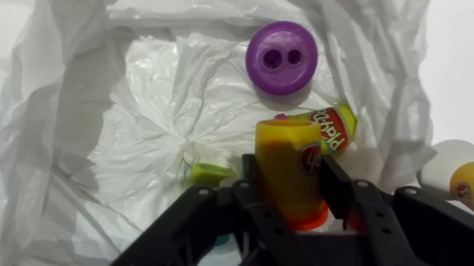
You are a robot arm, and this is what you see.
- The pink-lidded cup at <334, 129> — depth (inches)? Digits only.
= 7
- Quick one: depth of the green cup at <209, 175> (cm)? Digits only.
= 21
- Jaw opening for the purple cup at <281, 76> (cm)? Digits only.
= 4
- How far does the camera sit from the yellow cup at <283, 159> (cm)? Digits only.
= 15
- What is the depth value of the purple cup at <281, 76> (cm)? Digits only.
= 17
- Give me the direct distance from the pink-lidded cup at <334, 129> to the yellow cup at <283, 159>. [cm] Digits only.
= 6
